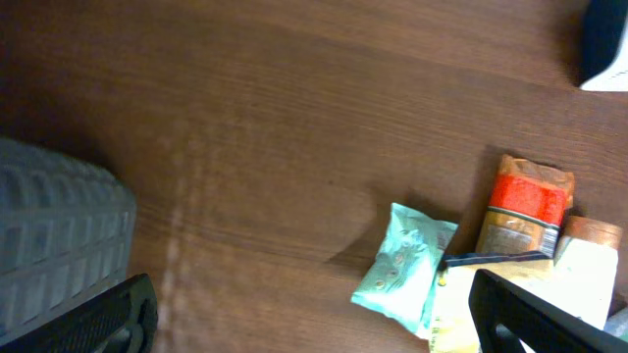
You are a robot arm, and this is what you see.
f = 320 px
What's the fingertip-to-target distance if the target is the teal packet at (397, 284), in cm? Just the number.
26.5
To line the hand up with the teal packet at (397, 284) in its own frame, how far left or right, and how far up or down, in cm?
right by 8.6 / down by 17.5
